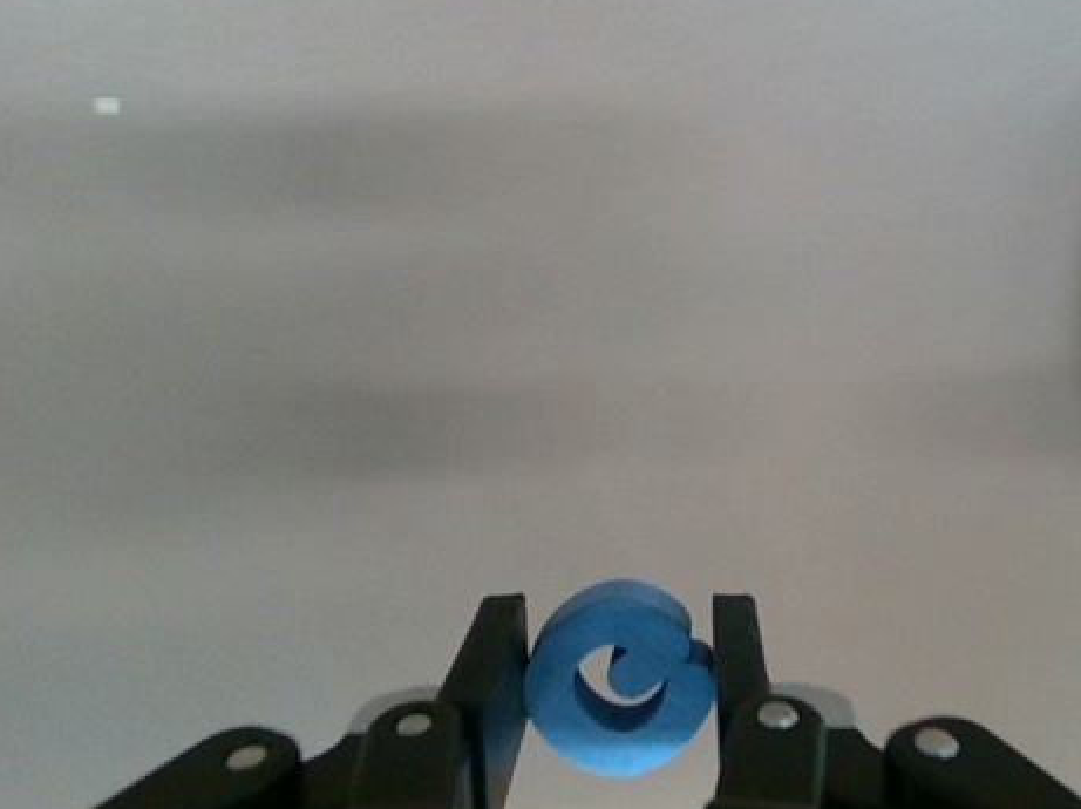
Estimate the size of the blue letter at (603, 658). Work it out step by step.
True size ≈ 3.2 cm
Opposite edges: (563, 602), (674, 757)
Size in the image = sqrt((674 - 563)^2 + (757 - 602)^2) = 191 px
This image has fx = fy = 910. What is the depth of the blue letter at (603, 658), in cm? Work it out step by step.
Depth = focal length * true size / size in the image = 910 * 3.2 / 191 = 15.2 cm
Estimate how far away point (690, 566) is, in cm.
33.7
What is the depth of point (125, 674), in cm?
35.0
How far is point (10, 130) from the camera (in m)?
0.287
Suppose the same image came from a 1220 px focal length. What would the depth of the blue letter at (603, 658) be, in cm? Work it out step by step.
Depth = focal length * true size / size in the image = 1220 * 3.2 / 191 = 20.4 cm
